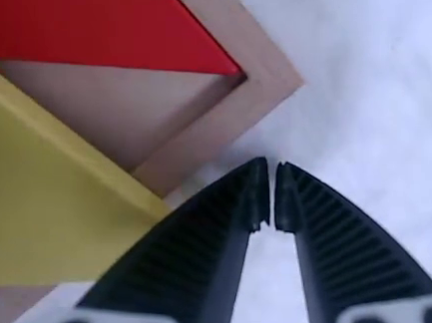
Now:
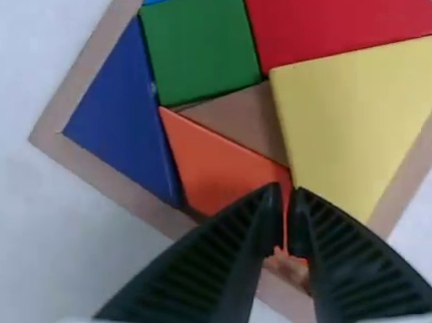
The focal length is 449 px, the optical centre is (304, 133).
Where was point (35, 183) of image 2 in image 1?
out of view
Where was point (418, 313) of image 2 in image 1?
on the gripper
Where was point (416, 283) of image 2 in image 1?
on the gripper
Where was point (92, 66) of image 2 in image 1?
out of view
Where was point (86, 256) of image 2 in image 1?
out of view
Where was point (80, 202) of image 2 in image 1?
out of view
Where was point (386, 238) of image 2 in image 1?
hidden
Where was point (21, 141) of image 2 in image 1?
out of view
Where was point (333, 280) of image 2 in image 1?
on the gripper
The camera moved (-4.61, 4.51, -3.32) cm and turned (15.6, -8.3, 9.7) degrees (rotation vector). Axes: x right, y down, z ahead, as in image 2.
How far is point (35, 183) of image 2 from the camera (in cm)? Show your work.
Same point in image 1: out of view, so can't triangulate
Estimated depth ≈ 16.2 cm
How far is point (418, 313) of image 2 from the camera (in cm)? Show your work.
Same point in image 1: it moves with the camera, so can't triangulate
Estimated depth ≈ 8.2 cm
